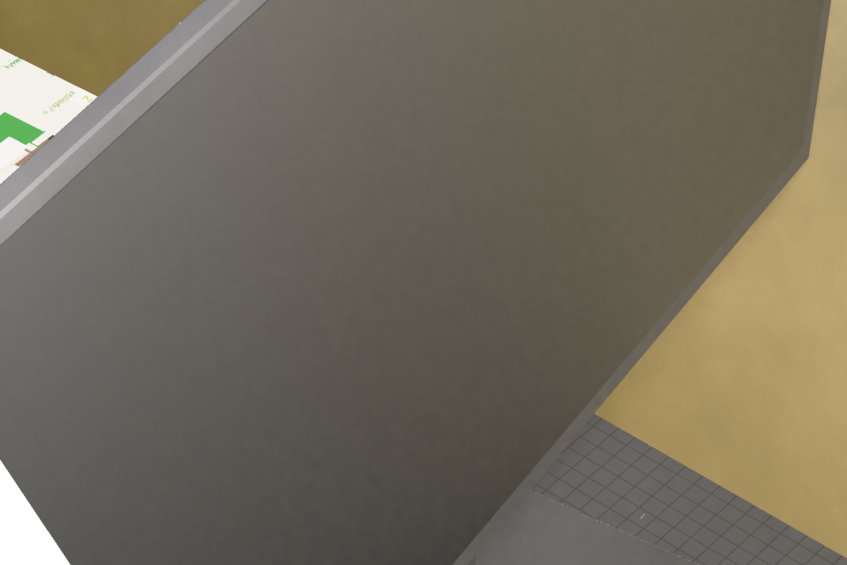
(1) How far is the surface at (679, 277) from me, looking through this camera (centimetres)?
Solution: Maybe 138.3 cm.
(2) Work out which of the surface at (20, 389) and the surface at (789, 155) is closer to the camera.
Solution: Should be the surface at (20, 389).
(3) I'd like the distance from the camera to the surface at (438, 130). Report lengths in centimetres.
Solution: I'd estimate 111.6 cm.
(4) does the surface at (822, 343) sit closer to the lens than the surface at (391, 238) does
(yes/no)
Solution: No
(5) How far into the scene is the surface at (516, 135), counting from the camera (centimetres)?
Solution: Roughly 117.6 cm.
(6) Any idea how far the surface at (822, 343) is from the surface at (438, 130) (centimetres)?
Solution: Close to 46.7 cm.
